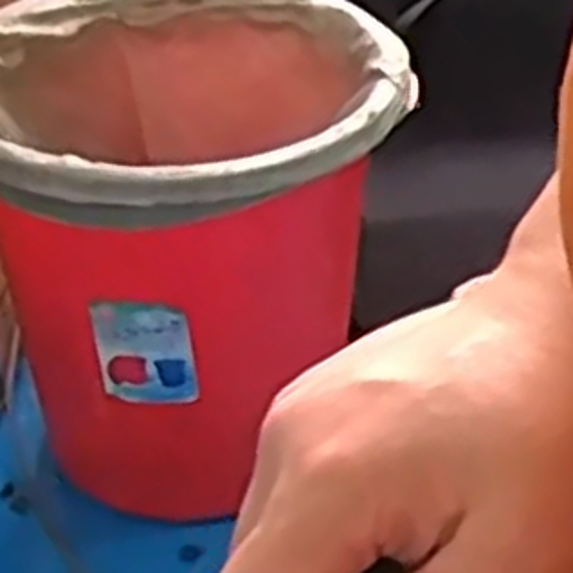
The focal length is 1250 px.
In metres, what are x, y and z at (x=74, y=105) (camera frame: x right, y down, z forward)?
(-0.245, -0.210, 1.451)

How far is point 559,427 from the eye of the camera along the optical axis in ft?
0.920

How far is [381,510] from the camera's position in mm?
275

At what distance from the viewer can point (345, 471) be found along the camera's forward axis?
10.89 inches

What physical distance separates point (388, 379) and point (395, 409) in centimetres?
1.1

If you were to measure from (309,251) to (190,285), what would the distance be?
16.6 centimetres

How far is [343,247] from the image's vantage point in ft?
5.579

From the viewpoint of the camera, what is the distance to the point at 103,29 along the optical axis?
149.0cm

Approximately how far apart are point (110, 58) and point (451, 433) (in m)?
1.272

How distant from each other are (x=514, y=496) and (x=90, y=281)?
4.651 feet

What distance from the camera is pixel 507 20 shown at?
1.835 meters

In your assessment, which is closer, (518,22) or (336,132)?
(336,132)

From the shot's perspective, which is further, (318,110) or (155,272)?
(155,272)

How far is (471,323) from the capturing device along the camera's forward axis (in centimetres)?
30.9

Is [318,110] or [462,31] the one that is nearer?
[318,110]

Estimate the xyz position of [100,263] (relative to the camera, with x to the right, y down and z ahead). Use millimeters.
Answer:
(-245, -30, 1648)

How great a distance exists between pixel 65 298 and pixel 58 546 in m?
0.326

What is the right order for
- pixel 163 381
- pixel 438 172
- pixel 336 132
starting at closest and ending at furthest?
pixel 336 132 < pixel 163 381 < pixel 438 172

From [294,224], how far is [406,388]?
135.9 cm

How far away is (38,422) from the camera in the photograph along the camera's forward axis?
1.637 metres

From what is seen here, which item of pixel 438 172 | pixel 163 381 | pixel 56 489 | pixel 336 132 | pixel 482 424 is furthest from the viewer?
pixel 438 172

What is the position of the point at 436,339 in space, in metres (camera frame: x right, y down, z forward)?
(0.037, 0.013, 0.306)

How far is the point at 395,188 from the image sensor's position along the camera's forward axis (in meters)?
1.738
